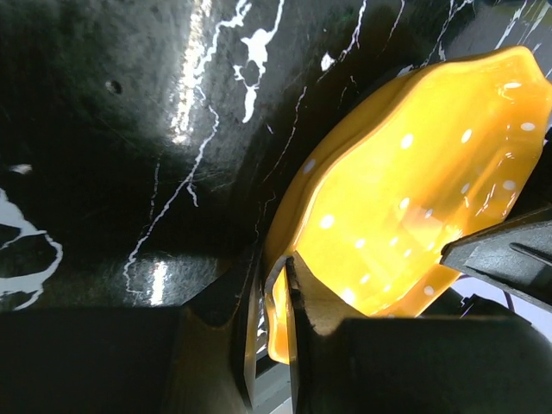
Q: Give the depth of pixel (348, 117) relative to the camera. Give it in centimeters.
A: Approx. 12 cm.
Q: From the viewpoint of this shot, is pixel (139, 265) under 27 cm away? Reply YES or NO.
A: YES.
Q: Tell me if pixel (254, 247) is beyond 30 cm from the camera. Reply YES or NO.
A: NO.
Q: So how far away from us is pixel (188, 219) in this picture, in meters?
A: Approx. 0.11 m.
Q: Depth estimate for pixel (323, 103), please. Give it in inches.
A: Approx. 5 in.
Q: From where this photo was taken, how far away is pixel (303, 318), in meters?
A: Approx. 0.07 m.
